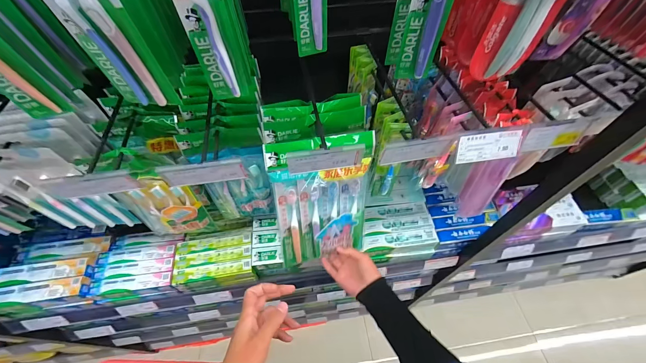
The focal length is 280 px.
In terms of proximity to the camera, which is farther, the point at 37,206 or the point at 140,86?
the point at 37,206

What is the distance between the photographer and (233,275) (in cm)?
66.2

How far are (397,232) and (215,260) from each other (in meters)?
0.455

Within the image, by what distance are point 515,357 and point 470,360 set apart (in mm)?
257

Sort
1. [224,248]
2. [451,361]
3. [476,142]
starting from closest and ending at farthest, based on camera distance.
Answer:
[476,142] → [451,361] → [224,248]

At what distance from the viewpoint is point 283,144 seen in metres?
0.416

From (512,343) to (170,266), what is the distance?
1733mm

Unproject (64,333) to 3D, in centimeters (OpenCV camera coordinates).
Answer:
(-74.9, 43.9, 81.4)

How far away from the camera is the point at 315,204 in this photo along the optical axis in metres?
0.498

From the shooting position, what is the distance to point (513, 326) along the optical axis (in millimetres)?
1466

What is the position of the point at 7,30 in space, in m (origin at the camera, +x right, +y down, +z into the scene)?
(-0.298, -0.143, 0.266)

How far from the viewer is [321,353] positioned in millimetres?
2184

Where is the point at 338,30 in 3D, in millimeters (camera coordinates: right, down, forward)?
(30, -300, 557)

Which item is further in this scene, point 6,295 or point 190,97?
point 6,295

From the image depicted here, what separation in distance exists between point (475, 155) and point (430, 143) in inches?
2.47

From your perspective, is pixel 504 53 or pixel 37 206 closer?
pixel 504 53

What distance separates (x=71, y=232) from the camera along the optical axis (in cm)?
75.1

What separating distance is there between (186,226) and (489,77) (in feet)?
1.992

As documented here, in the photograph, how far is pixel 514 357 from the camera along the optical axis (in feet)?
4.905

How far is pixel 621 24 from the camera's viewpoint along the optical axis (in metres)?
0.404

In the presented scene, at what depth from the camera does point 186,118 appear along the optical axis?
1.580 feet

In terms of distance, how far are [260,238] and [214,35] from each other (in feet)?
1.699

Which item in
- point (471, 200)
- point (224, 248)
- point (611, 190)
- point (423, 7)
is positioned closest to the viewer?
point (423, 7)
